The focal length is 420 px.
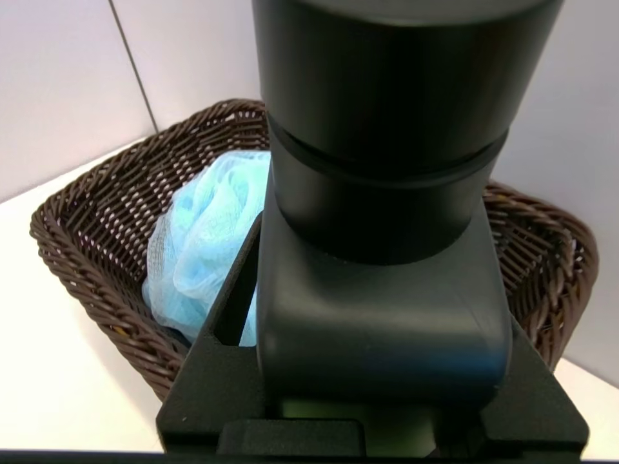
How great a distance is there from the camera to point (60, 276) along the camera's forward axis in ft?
0.742

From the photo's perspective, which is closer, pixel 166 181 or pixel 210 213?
pixel 210 213

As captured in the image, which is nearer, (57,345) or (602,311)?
(602,311)

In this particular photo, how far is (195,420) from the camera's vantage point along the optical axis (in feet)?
0.216

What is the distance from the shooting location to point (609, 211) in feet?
0.674

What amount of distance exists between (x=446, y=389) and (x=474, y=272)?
0.019 m

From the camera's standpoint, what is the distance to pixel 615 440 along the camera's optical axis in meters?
0.233

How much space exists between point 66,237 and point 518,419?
0.863 feet

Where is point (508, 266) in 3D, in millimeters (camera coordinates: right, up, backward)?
(113, -20, -238)

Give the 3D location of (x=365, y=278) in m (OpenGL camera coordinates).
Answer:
(0.009, -0.007, -0.065)

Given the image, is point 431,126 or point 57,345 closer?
point 431,126

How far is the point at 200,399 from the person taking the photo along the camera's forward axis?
0.227 feet

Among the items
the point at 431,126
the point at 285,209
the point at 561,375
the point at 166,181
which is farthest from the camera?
the point at 166,181

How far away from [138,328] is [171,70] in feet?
1.135

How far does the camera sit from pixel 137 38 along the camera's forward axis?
47.3 cm

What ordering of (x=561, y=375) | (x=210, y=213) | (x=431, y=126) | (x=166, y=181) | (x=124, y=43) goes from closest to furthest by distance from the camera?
(x=431, y=126) → (x=210, y=213) → (x=561, y=375) → (x=166, y=181) → (x=124, y=43)

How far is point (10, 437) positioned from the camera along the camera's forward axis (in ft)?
0.863

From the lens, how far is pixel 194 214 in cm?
23.0

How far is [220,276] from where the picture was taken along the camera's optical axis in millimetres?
215

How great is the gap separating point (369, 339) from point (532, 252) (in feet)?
0.644

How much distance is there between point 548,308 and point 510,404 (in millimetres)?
130

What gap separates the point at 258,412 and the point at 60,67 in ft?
1.686

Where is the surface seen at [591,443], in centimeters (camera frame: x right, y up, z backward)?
(15.9, -12.0, -23.3)
